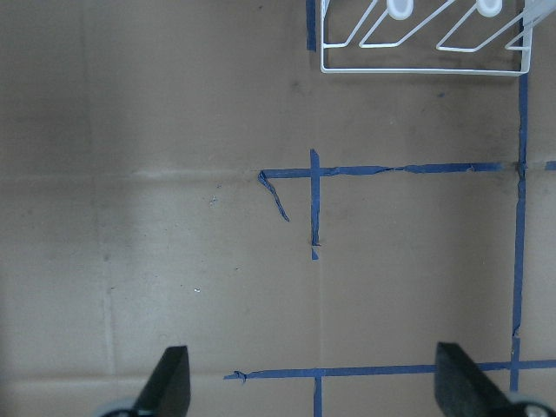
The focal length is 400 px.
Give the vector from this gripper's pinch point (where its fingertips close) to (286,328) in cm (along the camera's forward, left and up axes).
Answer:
(32.2, 0.4, -8.6)

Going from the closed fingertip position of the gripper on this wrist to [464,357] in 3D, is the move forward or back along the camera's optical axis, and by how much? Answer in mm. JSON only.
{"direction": "back", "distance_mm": 29}

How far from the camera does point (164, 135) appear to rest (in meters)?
0.457

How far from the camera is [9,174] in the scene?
0.460 m

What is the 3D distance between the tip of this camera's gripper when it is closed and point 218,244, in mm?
322

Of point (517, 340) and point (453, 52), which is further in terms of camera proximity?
point (517, 340)

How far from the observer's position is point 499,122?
45.9 centimetres

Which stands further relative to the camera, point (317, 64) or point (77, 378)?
point (77, 378)

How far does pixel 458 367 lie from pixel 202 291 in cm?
38.2

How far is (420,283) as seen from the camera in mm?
478

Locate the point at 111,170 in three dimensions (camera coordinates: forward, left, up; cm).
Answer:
(46.1, 19.2, 4.3)

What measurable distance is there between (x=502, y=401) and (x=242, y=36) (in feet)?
1.406

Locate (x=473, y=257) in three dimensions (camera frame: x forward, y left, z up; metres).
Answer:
(0.475, -0.227, -0.058)

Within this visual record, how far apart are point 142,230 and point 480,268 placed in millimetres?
399

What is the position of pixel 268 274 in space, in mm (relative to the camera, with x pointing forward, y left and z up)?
(475, 14, -78)

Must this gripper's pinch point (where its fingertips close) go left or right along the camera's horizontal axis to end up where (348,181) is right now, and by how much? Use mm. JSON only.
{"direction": "right", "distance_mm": 67}

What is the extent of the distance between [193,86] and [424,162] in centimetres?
27.6

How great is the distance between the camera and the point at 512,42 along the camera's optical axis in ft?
1.457

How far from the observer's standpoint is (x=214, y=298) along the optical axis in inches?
18.78

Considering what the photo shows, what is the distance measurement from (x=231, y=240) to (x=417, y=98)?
0.266 metres

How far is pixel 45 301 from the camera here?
475mm

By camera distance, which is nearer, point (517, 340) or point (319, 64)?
point (319, 64)

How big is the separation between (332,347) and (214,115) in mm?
305

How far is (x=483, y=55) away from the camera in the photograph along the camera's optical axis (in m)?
0.451

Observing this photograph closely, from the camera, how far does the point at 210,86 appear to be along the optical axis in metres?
0.453
